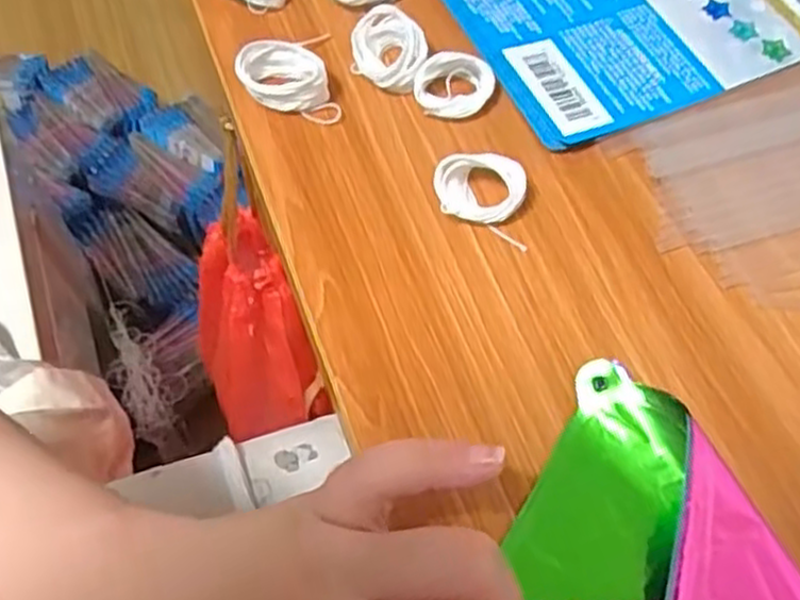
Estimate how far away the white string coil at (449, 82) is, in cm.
32.3
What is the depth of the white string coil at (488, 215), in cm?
29.8
